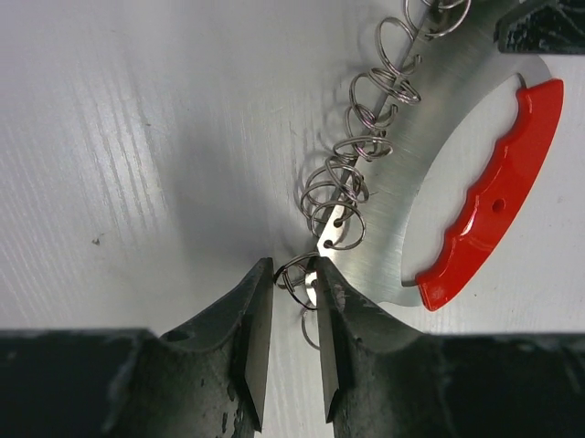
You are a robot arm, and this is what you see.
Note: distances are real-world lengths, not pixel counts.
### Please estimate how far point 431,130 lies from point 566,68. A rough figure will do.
7 centimetres

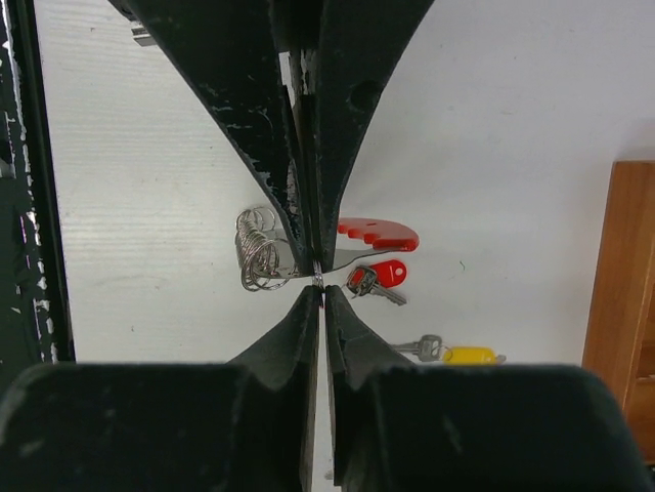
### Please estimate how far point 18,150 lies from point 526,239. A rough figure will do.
38 centimetres

